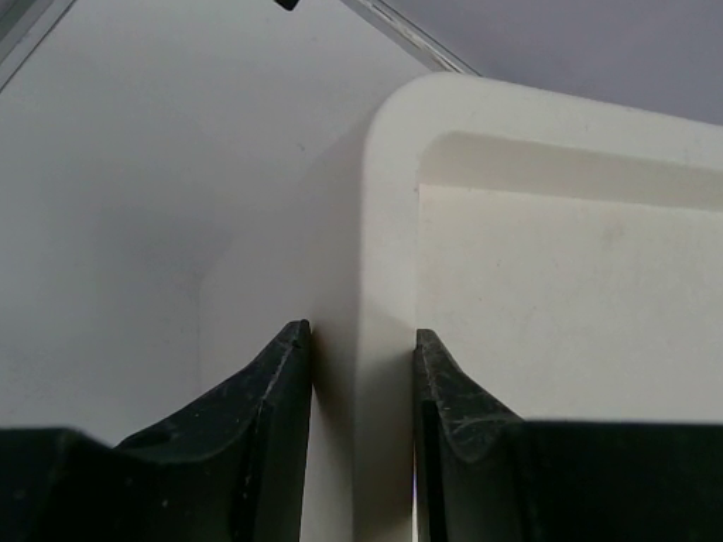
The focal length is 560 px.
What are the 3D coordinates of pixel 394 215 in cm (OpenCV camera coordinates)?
(0.7, -1.2, 12.3)

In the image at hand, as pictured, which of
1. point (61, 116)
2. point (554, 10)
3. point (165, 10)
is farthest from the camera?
point (554, 10)

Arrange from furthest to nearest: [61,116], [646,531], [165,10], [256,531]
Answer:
[165,10]
[61,116]
[256,531]
[646,531]

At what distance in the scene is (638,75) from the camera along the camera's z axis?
0.43 metres

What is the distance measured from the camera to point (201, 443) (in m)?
0.07

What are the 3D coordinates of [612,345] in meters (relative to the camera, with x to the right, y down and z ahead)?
(0.088, 0.026, 0.190)

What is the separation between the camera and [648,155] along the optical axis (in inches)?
5.99

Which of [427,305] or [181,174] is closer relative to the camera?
[427,305]

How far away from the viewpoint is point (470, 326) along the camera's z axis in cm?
17.1

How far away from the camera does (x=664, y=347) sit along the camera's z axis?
0.20 meters

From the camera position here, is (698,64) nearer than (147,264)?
No

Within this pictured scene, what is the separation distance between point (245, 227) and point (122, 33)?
5.94 inches

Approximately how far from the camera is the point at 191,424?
0.08 meters

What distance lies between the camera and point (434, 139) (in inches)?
5.06

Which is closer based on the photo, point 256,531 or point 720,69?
point 256,531

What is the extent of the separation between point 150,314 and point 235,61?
0.19 meters

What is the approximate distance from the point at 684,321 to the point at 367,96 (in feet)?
1.00

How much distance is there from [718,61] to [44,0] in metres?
0.47

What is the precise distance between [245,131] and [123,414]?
20.3 centimetres

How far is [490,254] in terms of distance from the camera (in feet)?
0.58

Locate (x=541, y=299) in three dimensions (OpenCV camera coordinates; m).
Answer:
(0.060, 0.010, 0.181)

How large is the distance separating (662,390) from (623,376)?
0.065 feet

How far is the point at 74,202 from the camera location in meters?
0.35
